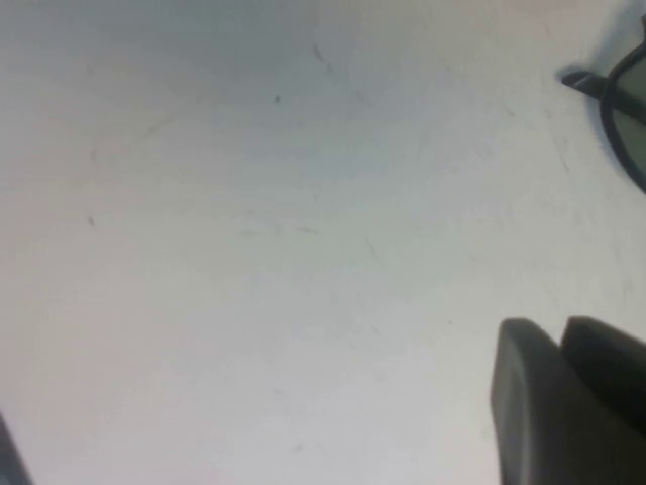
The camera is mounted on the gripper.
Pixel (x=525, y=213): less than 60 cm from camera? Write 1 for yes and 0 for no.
1

